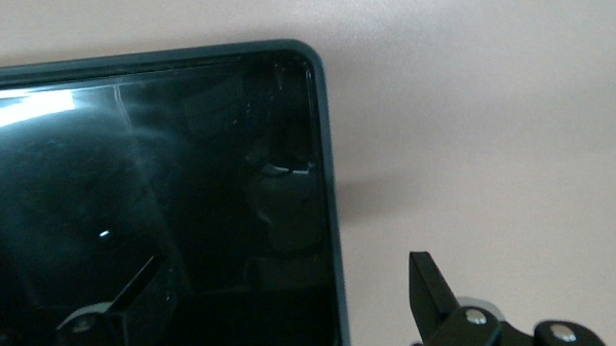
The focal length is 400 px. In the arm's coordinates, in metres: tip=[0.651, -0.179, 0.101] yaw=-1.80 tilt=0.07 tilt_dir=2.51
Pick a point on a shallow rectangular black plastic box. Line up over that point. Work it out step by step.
Shallow rectangular black plastic box: pixel (162, 216)
Spot straight below the gripper: (304, 181)
Error right in the image ≈ -0.094 m
Error up in the image ≈ -0.023 m
Image right, in the arm's axes = (cos(yaw), sin(yaw)) = (cos(-1.80), sin(-1.80)) = (-0.227, -0.974)
Image up, in the arm's axes = (-sin(yaw), cos(yaw)) = (0.974, -0.227)
Move = error right · image right + error up · image up = -0.094 · (-0.227, -0.974) + (-0.023) · (0.974, -0.227) = (-0.001, 0.097) m
Goal = tip + move = (0.651, -0.179) + (-0.001, 0.097) = (0.650, -0.082) m
Length of the move = √((-0.001)² + 0.097²) = 0.097 m
Lined up to begin with (within 0.02 m)? 0.097 ≥ 0.02, so no
